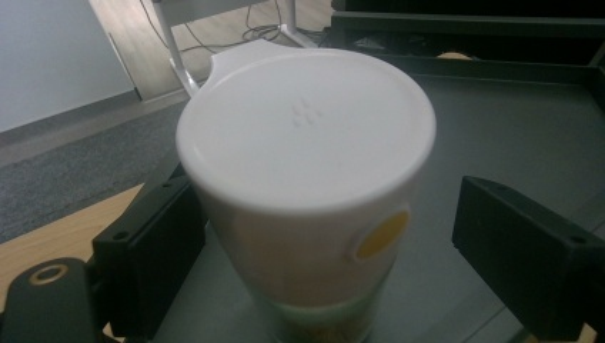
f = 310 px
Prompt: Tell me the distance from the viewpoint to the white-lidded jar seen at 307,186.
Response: 68 mm

